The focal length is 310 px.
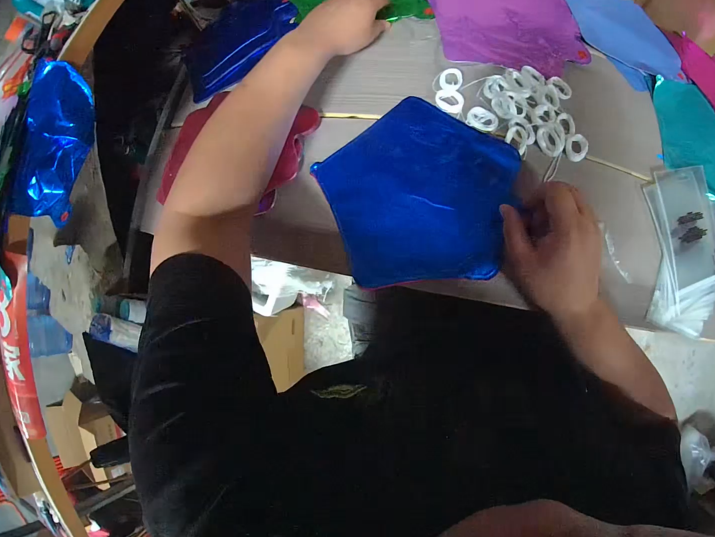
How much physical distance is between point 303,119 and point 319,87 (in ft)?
0.209

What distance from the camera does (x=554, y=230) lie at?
23.4 centimetres

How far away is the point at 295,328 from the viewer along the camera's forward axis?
109.3cm

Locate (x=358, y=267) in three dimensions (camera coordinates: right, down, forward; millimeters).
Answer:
(1, -1, 357)

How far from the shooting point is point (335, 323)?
1.201 meters

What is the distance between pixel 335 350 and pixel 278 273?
56.9 centimetres

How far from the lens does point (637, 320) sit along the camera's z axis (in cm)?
26.6

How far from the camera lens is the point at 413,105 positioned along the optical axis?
35.0 cm

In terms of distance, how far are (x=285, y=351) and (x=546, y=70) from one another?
102.8cm

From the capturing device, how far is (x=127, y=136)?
3.315 ft

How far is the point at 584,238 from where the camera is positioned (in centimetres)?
21.5

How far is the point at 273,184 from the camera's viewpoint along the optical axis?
38.6 cm

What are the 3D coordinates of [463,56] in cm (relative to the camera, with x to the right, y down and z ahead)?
(13.9, -29.2, 33.0)

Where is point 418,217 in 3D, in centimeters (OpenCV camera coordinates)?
(6.9, -5.8, 33.9)

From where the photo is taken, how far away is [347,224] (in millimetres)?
361
